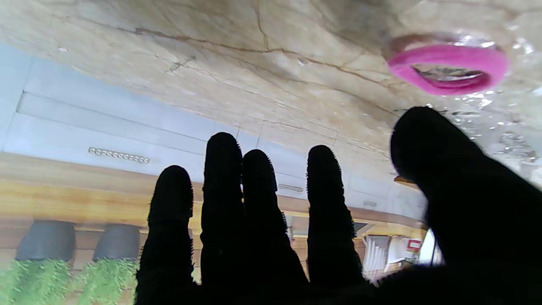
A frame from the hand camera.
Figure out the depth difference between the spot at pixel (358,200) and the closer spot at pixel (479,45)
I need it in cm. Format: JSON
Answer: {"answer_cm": 64.3}
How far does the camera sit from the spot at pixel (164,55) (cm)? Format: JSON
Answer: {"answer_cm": 17.4}
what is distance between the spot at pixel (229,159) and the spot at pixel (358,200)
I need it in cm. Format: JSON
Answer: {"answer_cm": 70.3}
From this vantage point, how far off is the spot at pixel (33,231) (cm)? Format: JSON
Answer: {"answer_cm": 29.1}
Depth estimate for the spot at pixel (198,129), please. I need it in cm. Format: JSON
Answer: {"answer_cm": 41.0}
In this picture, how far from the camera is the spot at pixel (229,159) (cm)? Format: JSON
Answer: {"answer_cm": 11.0}
